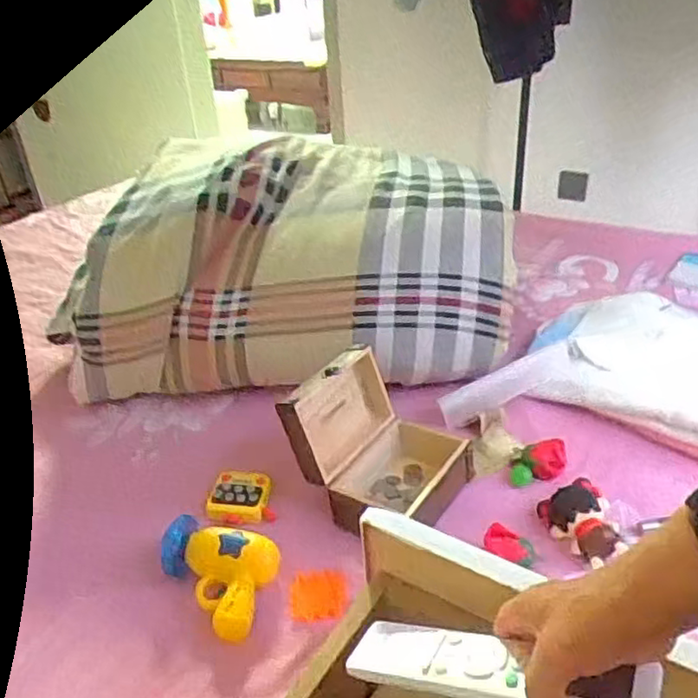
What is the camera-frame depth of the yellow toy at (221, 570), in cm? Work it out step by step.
Edge pixels: (164, 530), (272, 582)
Physical size parallel to the image plane ~ 11.9 cm
Size in the image = sqrt((272 - 164)**2 + (582 - 530)**2) = 120 px
Focal length ~ 650 px
Depth = focal length * physical size / size in the image = 650 * 11.9 / 120 = 64.5 cm
